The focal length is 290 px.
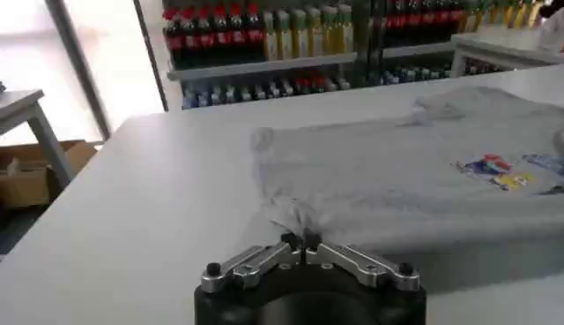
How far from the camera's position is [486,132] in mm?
454

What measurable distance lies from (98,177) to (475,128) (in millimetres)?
596

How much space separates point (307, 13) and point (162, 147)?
1.09 meters

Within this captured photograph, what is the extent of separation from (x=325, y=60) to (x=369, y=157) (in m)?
1.04

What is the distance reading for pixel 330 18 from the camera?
1.30m

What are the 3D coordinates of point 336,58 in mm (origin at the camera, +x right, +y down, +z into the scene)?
(258, -486, 1351)

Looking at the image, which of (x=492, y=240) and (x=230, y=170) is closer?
(x=492, y=240)

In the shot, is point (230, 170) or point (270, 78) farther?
point (270, 78)

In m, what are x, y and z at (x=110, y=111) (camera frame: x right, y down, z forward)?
(-1.142, -0.345, 1.938)

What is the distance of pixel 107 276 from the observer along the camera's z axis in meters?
0.28

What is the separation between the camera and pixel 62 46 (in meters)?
1.73

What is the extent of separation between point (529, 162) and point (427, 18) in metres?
1.24

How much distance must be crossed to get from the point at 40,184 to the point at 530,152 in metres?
2.03

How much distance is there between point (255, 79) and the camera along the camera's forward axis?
1.56 m

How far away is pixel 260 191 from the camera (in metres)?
0.37

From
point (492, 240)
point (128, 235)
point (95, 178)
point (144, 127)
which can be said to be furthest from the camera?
point (144, 127)

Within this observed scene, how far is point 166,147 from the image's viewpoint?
0.50 metres

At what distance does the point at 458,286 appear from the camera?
237 millimetres

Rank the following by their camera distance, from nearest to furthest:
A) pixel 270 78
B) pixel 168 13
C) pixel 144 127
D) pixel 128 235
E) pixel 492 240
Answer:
pixel 492 240
pixel 128 235
pixel 144 127
pixel 168 13
pixel 270 78

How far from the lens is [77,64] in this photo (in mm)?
1758

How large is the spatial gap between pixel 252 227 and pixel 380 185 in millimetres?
164

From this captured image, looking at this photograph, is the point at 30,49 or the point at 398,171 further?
the point at 30,49

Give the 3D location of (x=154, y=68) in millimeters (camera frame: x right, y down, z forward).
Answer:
(-513, -384, 1176)
